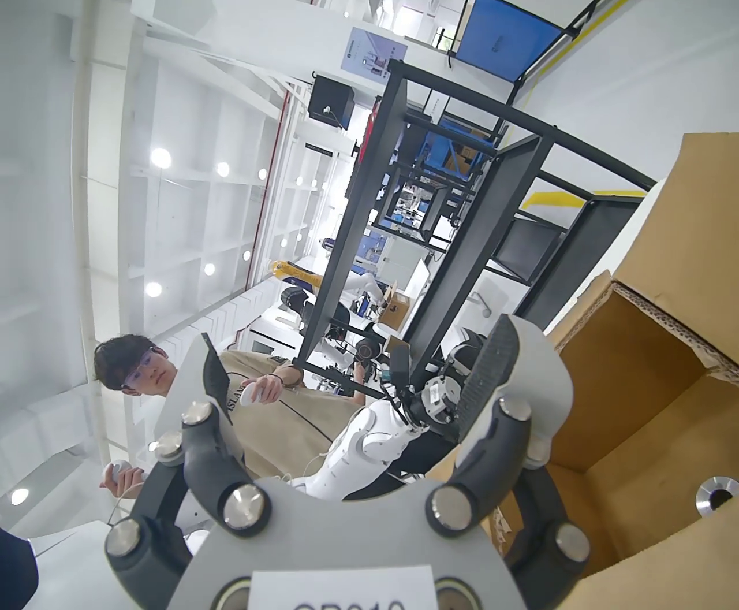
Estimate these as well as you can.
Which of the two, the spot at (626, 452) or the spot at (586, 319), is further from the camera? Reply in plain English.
Of the pair the spot at (626, 452) and the spot at (586, 319), the one farther out is the spot at (626, 452).
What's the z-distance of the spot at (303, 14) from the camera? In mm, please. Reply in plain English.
The spot at (303, 14) appears at a camera distance of 2765 millimeters.
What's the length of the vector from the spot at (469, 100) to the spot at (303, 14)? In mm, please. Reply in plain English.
From the spot at (469, 100) to the spot at (303, 14) it is 3559 millimeters.
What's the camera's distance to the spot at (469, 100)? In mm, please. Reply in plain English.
The camera is separated from the spot at (469, 100) by 566 millimeters.
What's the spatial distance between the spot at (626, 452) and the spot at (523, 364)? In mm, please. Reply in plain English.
The estimated distance from the spot at (523, 364) to the spot at (626, 452) is 374 millimeters.
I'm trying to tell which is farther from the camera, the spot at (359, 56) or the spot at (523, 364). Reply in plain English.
Of the spot at (359, 56) and the spot at (523, 364), the one farther from the camera is the spot at (359, 56).
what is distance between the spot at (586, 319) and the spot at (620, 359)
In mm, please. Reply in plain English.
The estimated distance from the spot at (620, 359) to the spot at (586, 319) is 59 millimeters.
